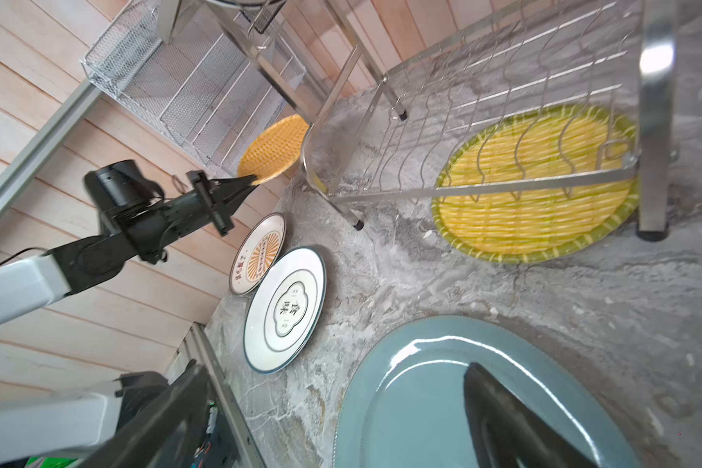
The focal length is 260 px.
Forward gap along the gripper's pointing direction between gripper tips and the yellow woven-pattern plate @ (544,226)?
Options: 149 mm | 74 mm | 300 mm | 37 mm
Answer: 149 mm
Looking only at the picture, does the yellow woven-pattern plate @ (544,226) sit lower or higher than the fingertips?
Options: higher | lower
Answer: higher
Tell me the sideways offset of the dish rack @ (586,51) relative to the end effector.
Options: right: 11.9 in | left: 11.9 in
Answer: right: 11.9 in
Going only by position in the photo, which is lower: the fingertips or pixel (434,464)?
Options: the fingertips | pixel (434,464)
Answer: pixel (434,464)
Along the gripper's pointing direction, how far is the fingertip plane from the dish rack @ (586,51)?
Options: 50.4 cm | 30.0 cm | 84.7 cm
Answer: 30.0 cm
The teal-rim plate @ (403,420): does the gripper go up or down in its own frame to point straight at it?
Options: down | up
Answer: down
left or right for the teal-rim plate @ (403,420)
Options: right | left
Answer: right
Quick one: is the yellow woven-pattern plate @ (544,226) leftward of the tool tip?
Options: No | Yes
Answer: No
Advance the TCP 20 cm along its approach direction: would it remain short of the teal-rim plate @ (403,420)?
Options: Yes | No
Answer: No
